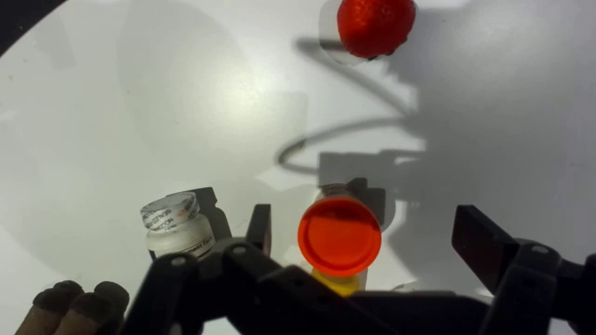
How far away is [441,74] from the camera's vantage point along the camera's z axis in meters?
0.23

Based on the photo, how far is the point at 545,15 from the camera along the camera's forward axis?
21.3cm

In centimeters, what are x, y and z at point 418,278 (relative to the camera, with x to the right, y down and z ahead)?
(9.3, 8.6, 26.9)

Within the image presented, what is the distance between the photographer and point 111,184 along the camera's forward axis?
278 mm

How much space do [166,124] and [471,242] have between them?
21.8 centimetres

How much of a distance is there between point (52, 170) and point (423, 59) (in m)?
0.30

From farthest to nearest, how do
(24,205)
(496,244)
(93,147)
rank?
(24,205)
(93,147)
(496,244)

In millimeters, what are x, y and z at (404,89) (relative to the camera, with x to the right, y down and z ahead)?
(72, -55, 234)

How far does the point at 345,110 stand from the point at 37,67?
0.770 ft

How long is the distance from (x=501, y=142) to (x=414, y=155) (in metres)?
0.06

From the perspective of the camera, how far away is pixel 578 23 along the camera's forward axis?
0.21m

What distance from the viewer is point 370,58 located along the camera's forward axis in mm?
231

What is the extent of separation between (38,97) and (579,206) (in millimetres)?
409

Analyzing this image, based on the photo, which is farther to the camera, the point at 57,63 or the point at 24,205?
the point at 24,205

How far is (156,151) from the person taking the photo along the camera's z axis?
0.27 metres

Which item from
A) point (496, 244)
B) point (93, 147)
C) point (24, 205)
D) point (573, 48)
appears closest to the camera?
point (496, 244)

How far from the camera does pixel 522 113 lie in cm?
22.9

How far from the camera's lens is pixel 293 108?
0.806 ft

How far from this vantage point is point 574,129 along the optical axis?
9.00 inches

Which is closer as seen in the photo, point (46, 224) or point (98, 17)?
point (98, 17)

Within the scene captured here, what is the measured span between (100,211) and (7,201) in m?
0.09

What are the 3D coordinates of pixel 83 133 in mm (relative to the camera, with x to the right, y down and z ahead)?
(-170, -28, 269)
